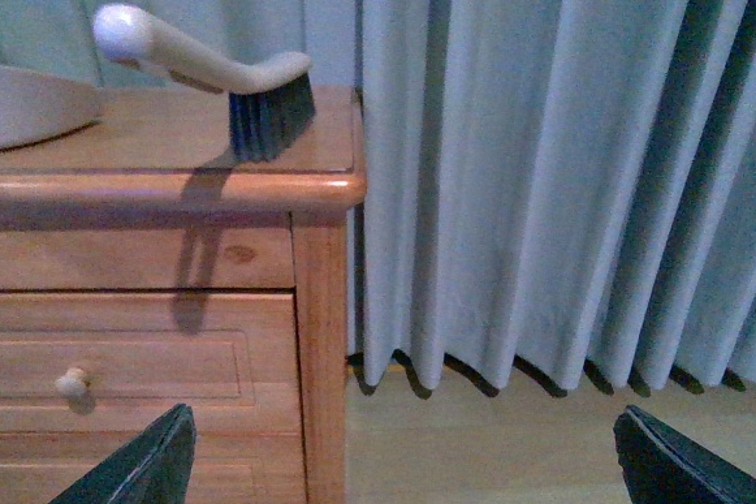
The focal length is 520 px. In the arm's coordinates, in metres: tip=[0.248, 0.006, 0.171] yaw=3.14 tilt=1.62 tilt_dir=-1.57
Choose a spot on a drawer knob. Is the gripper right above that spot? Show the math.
Drawer knob: pixel (72, 380)
Where the gripper would land: below the picture
Offset right in the picture ≈ -0.256 m
Offset up in the picture ≈ 0.277 m
Picture right, in the arm's axes = (cos(yaw), sin(yaw)) = (cos(3.14), sin(3.14)) = (-1.000, 0.002)
Picture up, in the arm's axes = (-sin(yaw), cos(yaw)) = (-0.002, -1.000)
Move = offset right × picture right + offset up × picture up = -0.256 × (-1.000, 0.002) + 0.277 × (-0.002, -1.000) = (0.255, -0.278) m
New position = tip + move = (0.248, 0.006) + (0.255, -0.278) = (0.503, -0.272) m
Length of the move = √(0.255² + (-0.278)²) = 0.377 m
Lined up (within 0.02 m)? 0.377 ≥ 0.02, so no
